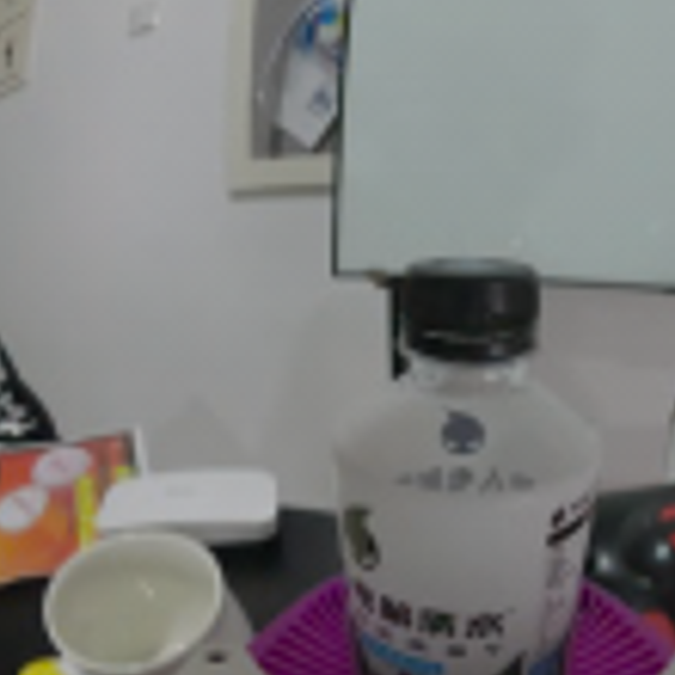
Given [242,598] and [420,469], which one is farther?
[242,598]

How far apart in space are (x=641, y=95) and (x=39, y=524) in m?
0.71

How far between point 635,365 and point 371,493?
3.340ft

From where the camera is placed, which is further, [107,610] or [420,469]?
[107,610]

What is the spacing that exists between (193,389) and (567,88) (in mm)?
1048

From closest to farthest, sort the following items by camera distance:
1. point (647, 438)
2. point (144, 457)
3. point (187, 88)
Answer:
point (144, 457) → point (647, 438) → point (187, 88)

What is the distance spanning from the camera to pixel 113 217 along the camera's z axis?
1211 millimetres

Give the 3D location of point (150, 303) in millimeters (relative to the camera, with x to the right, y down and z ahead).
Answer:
(-457, -84, 1242)

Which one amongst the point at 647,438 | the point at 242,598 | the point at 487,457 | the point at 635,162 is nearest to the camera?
the point at 487,457

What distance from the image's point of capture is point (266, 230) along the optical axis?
110.5 centimetres

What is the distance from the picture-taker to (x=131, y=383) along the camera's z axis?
1325 millimetres

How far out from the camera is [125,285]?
1.25 m

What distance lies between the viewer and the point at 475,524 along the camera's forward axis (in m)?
0.09

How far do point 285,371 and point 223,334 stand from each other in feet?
0.54

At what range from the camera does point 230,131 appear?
104.8cm

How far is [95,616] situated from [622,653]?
201 millimetres

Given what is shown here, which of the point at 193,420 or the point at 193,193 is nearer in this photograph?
the point at 193,193

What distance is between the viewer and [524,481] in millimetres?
85

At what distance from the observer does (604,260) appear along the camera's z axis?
20.59 inches

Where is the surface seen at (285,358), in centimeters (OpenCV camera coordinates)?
(-11.6, 4.5, 117.2)

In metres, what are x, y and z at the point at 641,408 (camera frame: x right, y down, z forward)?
(0.607, 0.141, 0.955)

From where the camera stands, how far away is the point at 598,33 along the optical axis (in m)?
0.48

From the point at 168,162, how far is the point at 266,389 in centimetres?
56.1
